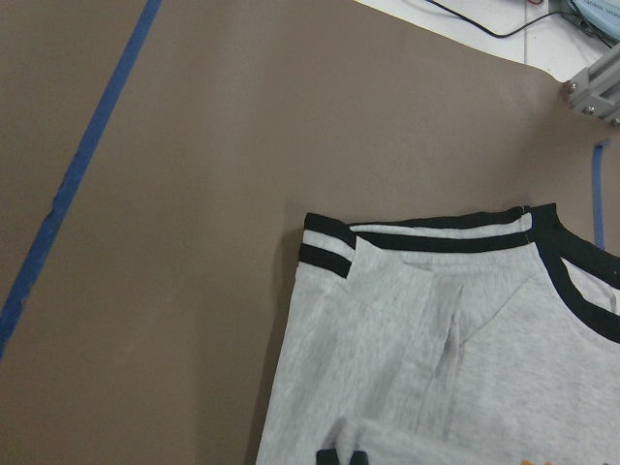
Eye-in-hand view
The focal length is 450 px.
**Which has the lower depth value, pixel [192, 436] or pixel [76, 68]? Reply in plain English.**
Pixel [192, 436] sits closer.

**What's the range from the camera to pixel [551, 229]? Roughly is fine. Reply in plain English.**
Estimated at 0.36 meters.

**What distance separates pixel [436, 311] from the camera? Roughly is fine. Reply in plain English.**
Depth: 0.31 meters.

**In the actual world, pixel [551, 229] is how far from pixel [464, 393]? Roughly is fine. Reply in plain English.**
0.16 meters

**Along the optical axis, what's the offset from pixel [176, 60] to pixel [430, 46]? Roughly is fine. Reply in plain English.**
The gap is 0.08 meters.

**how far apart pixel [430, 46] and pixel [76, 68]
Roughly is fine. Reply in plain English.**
The distance is about 0.29 meters.

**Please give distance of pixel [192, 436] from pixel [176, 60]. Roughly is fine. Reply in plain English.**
The distance is about 0.25 meters.

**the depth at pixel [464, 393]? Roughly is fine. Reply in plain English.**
Somewhere near 0.29 meters.

